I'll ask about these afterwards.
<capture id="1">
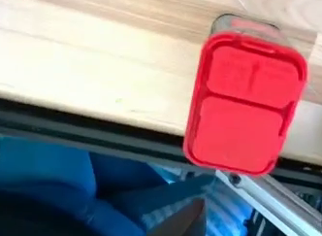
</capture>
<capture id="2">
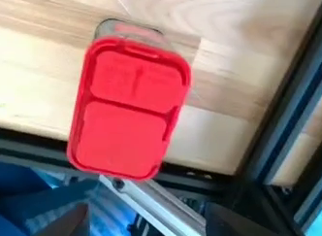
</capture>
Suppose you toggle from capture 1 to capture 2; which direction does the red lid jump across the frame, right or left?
left
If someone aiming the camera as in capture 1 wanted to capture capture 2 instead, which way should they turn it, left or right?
right
